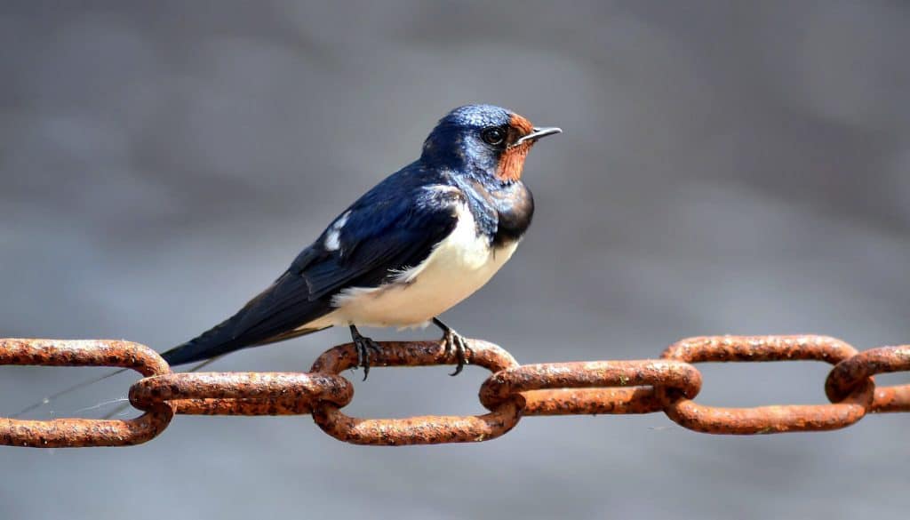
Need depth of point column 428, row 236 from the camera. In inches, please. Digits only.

19.3

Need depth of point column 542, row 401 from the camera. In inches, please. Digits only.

15.8

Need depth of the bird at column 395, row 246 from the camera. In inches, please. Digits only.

19.3

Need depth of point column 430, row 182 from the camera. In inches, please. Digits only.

19.8

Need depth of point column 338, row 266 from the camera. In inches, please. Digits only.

19.4

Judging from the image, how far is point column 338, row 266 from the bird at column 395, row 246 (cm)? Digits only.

1.7

